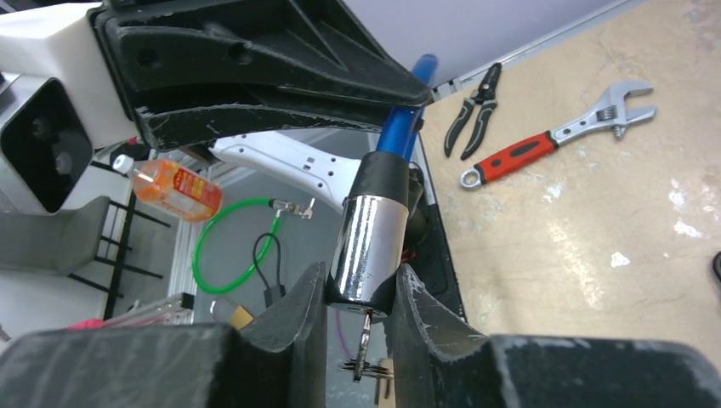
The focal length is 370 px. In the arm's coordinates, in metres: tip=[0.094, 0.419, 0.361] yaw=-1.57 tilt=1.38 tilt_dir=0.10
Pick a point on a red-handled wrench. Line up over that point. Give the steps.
Red-handled wrench: pixel (553, 140)
Where the gripper would land: (515, 371)
Offset right in the image ≈ 0.106 m
Offset up in the image ≈ 0.269 m
Image right, in the arm's axes = (cos(yaw), sin(yaw)) = (cos(-1.57), sin(-1.57)) = (0.001, -1.000)
Image up, in the arm's axes = (-sin(yaw), cos(yaw)) = (1.000, 0.001)
Move = offset right * image right + offset up * image up = 0.106 * (0.001, -1.000) + 0.269 * (1.000, 0.001) = (0.269, -0.106) m
Target = tip + move = (0.094, 0.419) + (0.269, -0.106) = (0.363, 0.313) m
Distance to move = sqrt(0.269^2 + (-0.106)^2) = 0.289 m
Lined up before the move (within 0.02 m)? 0.289 >= 0.02, so no
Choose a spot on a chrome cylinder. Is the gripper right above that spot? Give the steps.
Chrome cylinder: pixel (372, 242)
Where the gripper would land: (515, 371)
Offset right in the image ≈ 0.017 m, after correcting for the viewing angle (in raw pixels, the point is left of the landing spot)
Offset up in the image ≈ 0.000 m
Image right, in the arm's axes = (cos(yaw), sin(yaw)) = (cos(-1.57), sin(-1.57)) = (0.001, -1.000)
Image up, in the arm's axes = (-sin(yaw), cos(yaw)) = (1.000, 0.001)
Move = offset right * image right + offset up * image up = 0.017 * (0.001, -1.000) + 0.000 * (1.000, 0.001) = (0.000, -0.017) m
Target = tip + move = (0.094, 0.419) + (0.000, -0.017) = (0.094, 0.402) m
Distance to move = sqrt(0.000^2 + (-0.017)^2) = 0.017 m
Lined up (within 0.02 m)? 0.017 < 0.02, so yes
